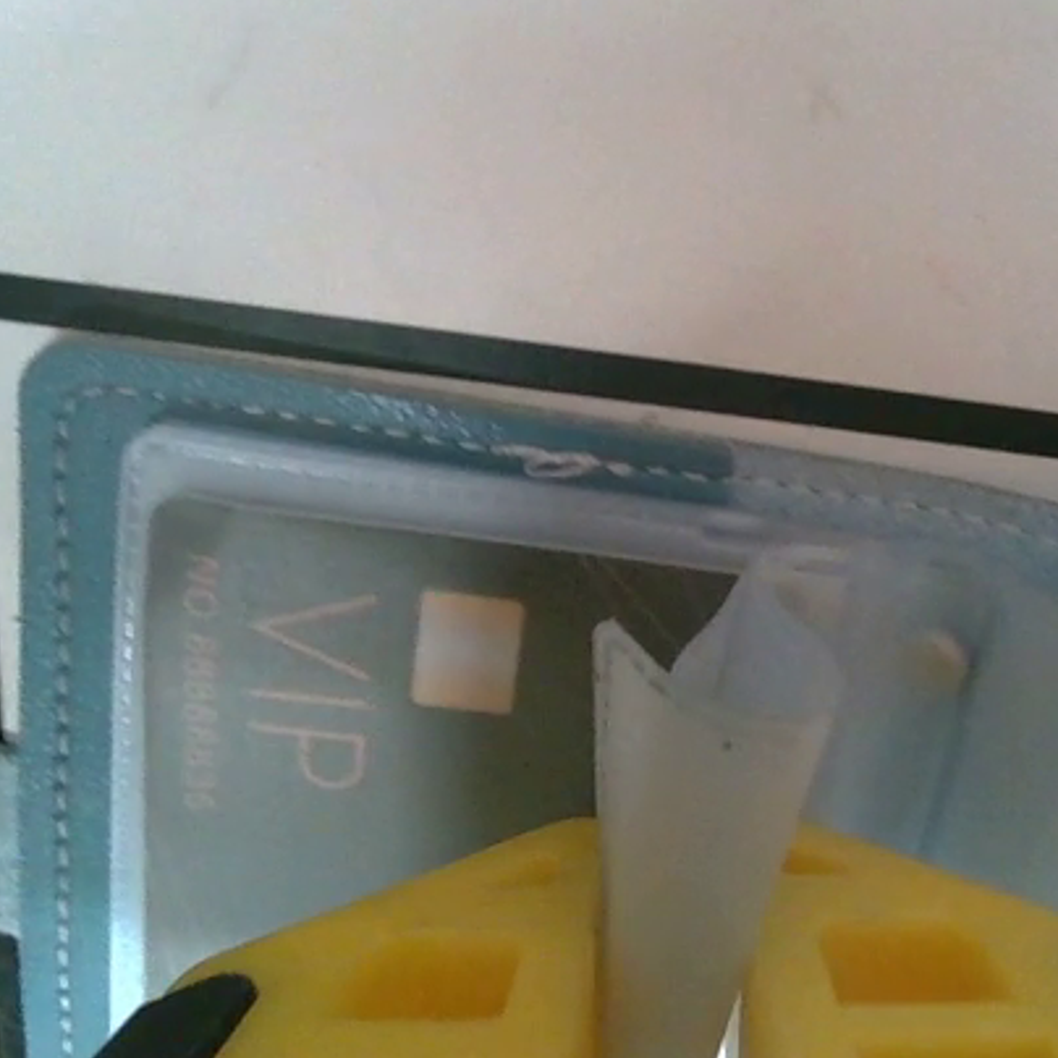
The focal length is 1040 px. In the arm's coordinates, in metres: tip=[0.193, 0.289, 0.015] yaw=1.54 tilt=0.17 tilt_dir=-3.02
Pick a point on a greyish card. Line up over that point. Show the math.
Greyish card: at (331, 635)
Going straight down, the gripper lands at: (666, 869)
Gap right in the image ≈ -0.029 m
Gap up in the image ≈ 0.022 m
Image right, in the arm's axes = (cos(yaw), sin(yaw)) = (cos(1.54), sin(1.54)) = (0.031, 1.000)
Image up, in the arm's axes = (-sin(yaw), cos(yaw)) = (-1.000, 0.031)
Move = gap right * image right + gap up * image up = -0.029 * (0.031, 1.000) + 0.022 * (-1.000, 0.031) = (-0.023, -0.028) m
Goal = tip + move = (0.193, 0.289) + (-0.023, -0.028) = (0.170, 0.261) m
Distance to move = sqrt((-0.023)^2 + (-0.028)^2) = 0.036 m
Lined up before moving (within 0.02 m)? 0.036 >= 0.02, so no
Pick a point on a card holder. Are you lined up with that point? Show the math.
Card holder: at (69, 635)
Going straight down, the gripper lands at: (666, 869)
Gap right in the image ≈ -0.053 m
Gap up in the image ≈ 0.022 m
Image right, in the arm's axes = (cos(yaw), sin(yaw)) = (cos(1.54), sin(1.54)) = (0.031, 1.000)
Image up, in the arm's axes = (-sin(yaw), cos(yaw)) = (-1.000, 0.031)
Move = gap right * image right + gap up * image up = -0.053 * (0.031, 1.000) + 0.022 * (-1.000, 0.031) = (-0.024, -0.052) m
Goal = tip + move = (0.193, 0.289) + (-0.024, -0.052) = (0.169, 0.237) m
Distance to move = sqrt((-0.024)^2 + (-0.052)^2) = 0.057 m
Lined up (within 0.02 m)? 0.057 >= 0.02, so no
